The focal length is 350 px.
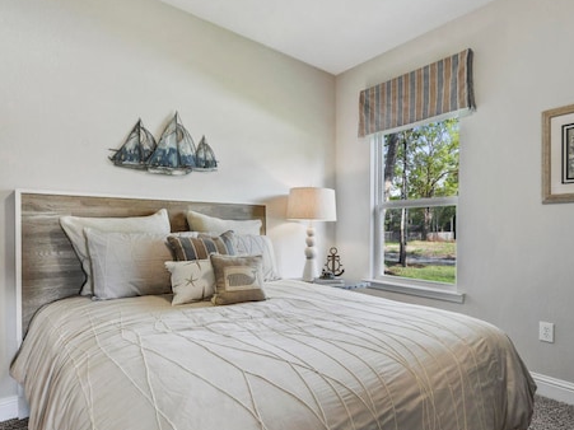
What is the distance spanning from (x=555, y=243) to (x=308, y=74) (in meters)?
2.52

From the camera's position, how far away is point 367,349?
3.30ft

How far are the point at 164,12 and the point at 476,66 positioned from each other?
87.6 inches

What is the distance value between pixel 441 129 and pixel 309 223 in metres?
1.39

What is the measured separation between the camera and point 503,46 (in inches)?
89.7

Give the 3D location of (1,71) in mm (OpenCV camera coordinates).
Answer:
(-1488, -750, 2071)

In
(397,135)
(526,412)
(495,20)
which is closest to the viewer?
(526,412)

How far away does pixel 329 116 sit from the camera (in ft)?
11.6

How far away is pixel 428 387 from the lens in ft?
3.06

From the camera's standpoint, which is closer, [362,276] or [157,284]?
[157,284]

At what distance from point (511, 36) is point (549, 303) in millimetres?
1773

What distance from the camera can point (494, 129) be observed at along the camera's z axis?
2.32 m

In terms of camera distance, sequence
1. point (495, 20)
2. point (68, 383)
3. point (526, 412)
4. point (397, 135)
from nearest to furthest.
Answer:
point (68, 383), point (526, 412), point (495, 20), point (397, 135)

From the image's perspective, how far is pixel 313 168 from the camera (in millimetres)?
3404

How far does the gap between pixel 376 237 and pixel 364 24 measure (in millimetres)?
1762

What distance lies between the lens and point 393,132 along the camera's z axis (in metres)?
3.09

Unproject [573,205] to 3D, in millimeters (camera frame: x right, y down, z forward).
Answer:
(1722, -58, 1917)

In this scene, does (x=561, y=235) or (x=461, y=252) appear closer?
(x=561, y=235)

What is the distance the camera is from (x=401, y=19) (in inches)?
102

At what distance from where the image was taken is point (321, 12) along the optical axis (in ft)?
8.47

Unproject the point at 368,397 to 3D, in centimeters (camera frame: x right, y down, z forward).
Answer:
(20, 45, 81)

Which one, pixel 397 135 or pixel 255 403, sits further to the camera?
pixel 397 135

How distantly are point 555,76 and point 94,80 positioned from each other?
2832 millimetres
